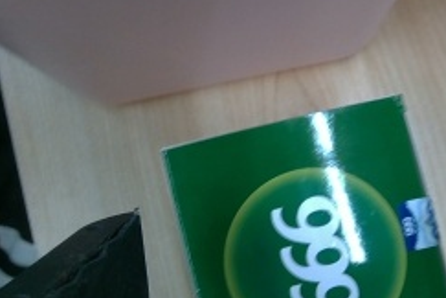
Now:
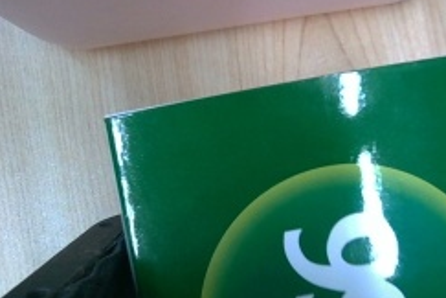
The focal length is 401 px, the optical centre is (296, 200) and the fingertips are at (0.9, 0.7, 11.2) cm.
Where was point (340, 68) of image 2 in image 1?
[305, 108]
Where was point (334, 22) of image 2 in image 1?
[299, 75]
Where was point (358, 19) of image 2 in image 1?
[317, 71]
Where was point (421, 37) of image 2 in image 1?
[363, 81]
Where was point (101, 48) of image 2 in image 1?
[128, 103]
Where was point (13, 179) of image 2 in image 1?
[64, 203]
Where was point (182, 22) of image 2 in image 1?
[189, 82]
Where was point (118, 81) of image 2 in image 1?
[141, 126]
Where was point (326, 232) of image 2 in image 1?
[296, 209]
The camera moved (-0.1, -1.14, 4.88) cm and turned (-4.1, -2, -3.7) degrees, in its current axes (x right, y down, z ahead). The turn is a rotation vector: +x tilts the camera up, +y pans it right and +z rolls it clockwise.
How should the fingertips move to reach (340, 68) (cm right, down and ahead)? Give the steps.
In image 1: (305, 108)
Lens distortion: small, but the parallax is too slight for a reliable depth
Estimated depth ≈ 14.5 cm
Right of the camera = (x − centre x) × depth ÷ focal length = (340 − 296) × 14.5 ÷ 401 = 1.6 cm
Down from the camera = (y − centre y) × depth ÷ focal length = (68 − 200) × 14.5 ÷ 401 = -4.8 cm
From the fingertips = (right, down, depth) − fingertips = (1.6, -4.8, 14.5) − (0.9, 0.7, 11.2) = (0.7, -5.5, 3.3) cm
Between the fingers? no
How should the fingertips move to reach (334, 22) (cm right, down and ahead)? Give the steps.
In image 1: (299, 75)
Lens distortion: small, but the parallax is too slight for a reliable depth
Estimated depth ≈ 14.5 cm
Right of the camera = (x − centre x) × depth ÷ focal length = (334 − 296) × 14.5 ÷ 401 = 1.4 cm
Down from the camera = (y − centre y) × depth ÷ focal length = (22 − 200) × 14.5 ÷ 401 = -6.4 cm
From the fingertips = (right, down, depth) − fingertips = (1.4, -6.4, 14.5) − (0.9, 0.7, 11.2) = (0.5, -7.1, 3.3) cm
Between the fingers? no
